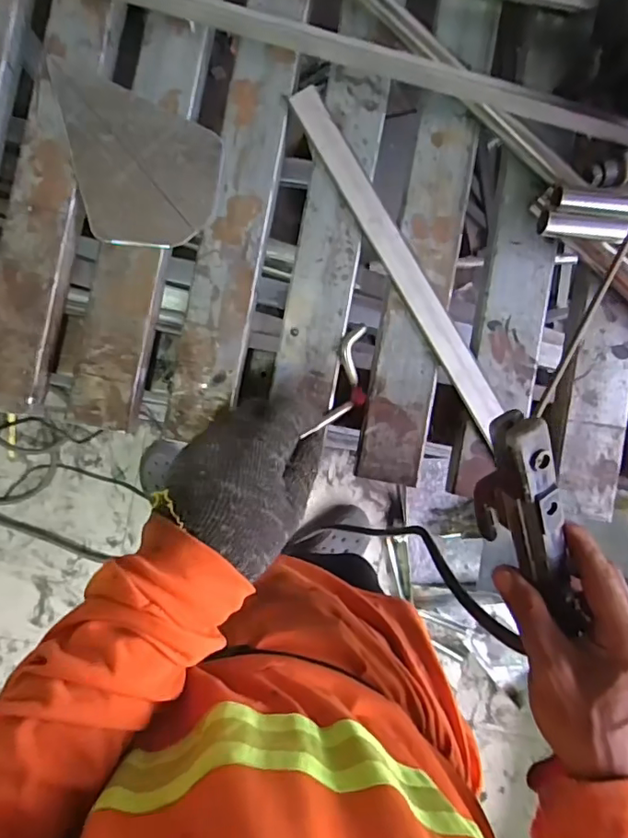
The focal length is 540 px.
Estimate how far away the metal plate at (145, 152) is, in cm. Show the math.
Edge pixels: (48, 56), (199, 232)
Actual size ~ 18.1 cm
Size in the image = sqrt((199 - 48)**2 + (232 - 56)**2) = 232 px
Depth = focal length * actual size / size in the image = 540 * 18.1 / 232 = 42.1 cm
